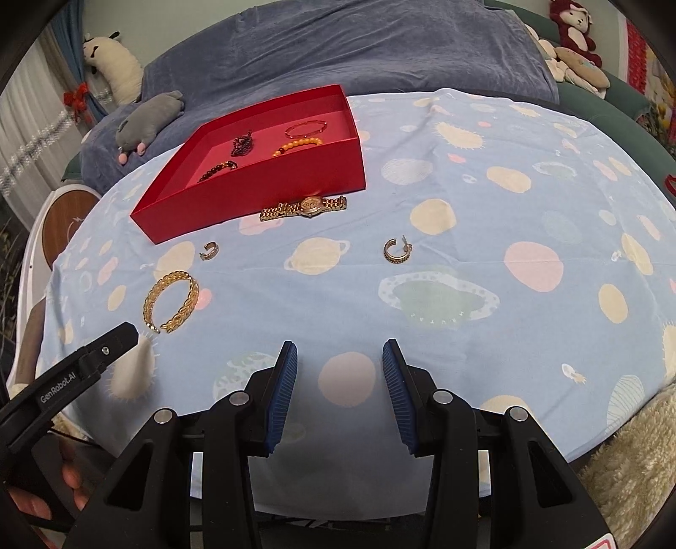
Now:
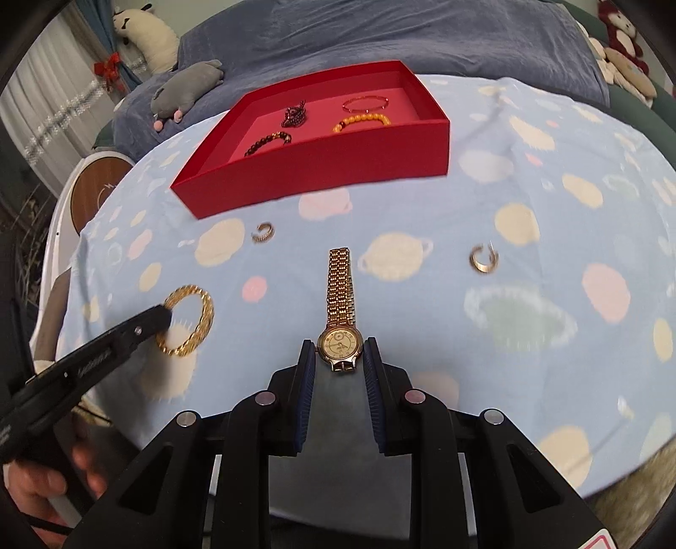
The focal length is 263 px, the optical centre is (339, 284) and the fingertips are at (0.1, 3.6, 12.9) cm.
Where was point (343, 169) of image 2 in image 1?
[278, 188]
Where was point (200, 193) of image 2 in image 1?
[157, 220]
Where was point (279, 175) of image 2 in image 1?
[222, 199]
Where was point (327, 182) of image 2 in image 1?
[265, 202]
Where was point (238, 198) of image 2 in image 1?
[190, 222]
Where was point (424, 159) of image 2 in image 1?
[344, 172]
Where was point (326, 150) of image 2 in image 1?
[263, 174]
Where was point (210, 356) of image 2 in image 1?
[168, 358]
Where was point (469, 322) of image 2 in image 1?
[383, 305]
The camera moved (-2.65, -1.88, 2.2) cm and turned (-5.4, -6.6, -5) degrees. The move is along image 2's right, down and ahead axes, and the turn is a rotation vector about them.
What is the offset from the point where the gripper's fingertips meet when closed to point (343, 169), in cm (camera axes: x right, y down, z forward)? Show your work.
Match in image 1: (278, 188)
Lens distortion: too large to triangulate
Depth ≈ 18.3 cm
Right of the camera ≈ 0.3 cm
Down from the camera ≈ -8.6 cm
Offset = (right, down, depth) - fingertips = (0.3, -8.6, 18.3) - (0.1, 3.6, 12.9) = (0.2, -12.2, 5.4) cm
Between the fingers? no
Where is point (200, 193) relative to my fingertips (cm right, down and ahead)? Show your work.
Match in image 1: (157, 220)
Lens distortion: too large to triangulate
Depth ≈ 20.4 cm
Right of the camera ≈ -12.6 cm
Down from the camera ≈ -8.2 cm
Offset = (right, down, depth) - fingertips = (-12.6, -8.2, 20.4) - (0.1, 3.6, 12.9) = (-12.7, -11.8, 7.5) cm
Between the fingers? no
